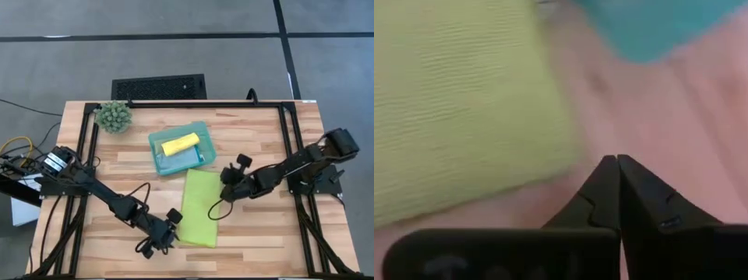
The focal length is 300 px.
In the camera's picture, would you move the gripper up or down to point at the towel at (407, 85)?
up
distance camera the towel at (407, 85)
123 millimeters
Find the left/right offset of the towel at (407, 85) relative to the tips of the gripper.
83 millimeters to the left
